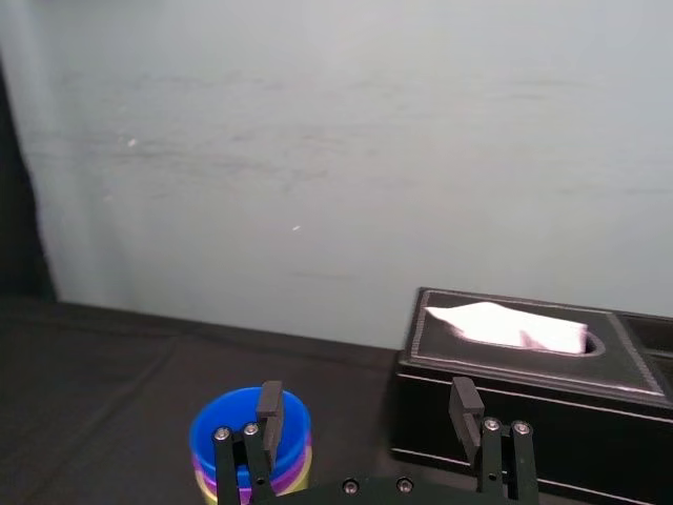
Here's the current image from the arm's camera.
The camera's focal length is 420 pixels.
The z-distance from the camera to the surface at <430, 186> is 64.3 cm.
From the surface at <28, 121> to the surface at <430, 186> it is 77.8 cm.
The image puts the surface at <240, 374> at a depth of 43.2 cm.
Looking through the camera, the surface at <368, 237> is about 70.4 cm away.
